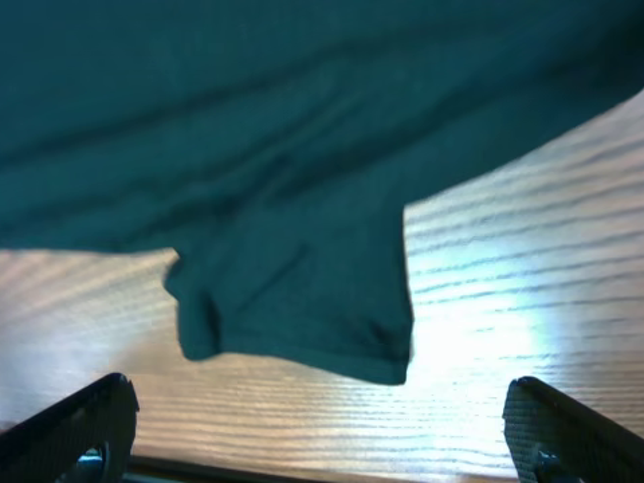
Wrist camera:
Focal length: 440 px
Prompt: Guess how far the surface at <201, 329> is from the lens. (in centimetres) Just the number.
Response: 30.2

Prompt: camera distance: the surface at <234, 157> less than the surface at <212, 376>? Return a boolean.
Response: true

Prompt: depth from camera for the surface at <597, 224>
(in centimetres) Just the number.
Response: 19.1

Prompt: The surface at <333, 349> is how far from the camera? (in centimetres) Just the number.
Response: 26.6

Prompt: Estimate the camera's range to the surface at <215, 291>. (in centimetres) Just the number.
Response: 28.7

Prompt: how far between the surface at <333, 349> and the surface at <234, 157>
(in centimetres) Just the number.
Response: 12.8

